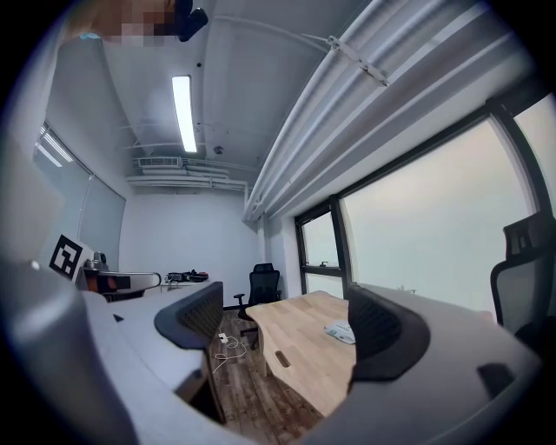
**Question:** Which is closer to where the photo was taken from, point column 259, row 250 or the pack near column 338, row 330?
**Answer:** the pack near column 338, row 330

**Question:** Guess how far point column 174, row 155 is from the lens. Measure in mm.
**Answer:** 2139 millimetres

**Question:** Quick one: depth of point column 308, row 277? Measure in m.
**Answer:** 2.000 metres

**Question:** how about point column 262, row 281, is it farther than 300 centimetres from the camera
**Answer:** no

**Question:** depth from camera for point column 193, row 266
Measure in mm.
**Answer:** 2308 millimetres

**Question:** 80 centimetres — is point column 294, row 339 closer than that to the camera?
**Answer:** yes

